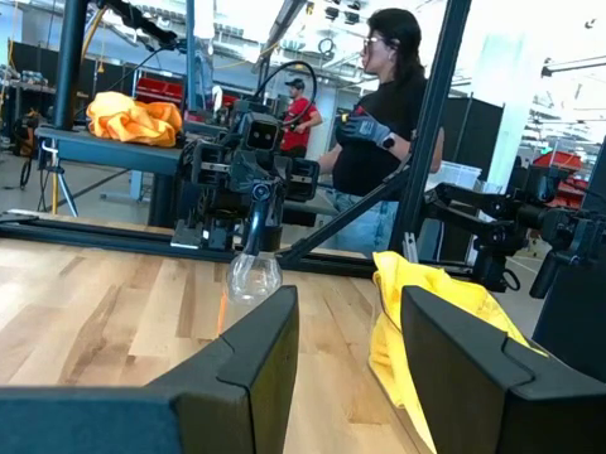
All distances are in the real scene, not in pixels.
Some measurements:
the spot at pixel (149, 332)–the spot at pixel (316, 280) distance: 35.0 centimetres
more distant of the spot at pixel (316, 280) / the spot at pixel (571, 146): the spot at pixel (571, 146)
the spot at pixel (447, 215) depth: 101.3 centimetres
